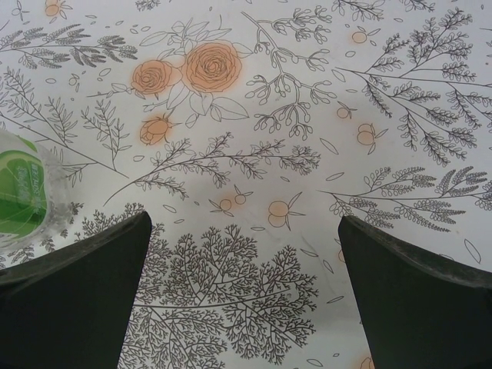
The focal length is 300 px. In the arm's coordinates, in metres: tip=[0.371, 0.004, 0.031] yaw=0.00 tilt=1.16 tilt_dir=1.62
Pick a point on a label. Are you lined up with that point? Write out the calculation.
Label: at (23, 194)
Going straight down, the gripper lands at: (248, 228)
Error right in the picture ≈ -0.105 m
Error up in the picture ≈ 0.011 m
Picture right, in the arm's axes = (cos(yaw), sin(yaw)) = (cos(0.00), sin(0.00)) = (1.000, 0.000)
Picture up, in the arm's axes = (-sin(yaw), cos(yaw)) = (0.000, 1.000)
Move = error right * picture right + error up * picture up = -0.105 * (1.000, 0.000) + 0.011 * (0.000, 1.000) = (-0.105, 0.011) m
New position = tip + move = (0.371, 0.004) + (-0.105, 0.011) = (0.266, 0.015) m
Distance to move = sqrt((-0.105)^2 + 0.011^2) = 0.106 m
Lined up (within 0.02 m)? 0.106 >= 0.02, so no
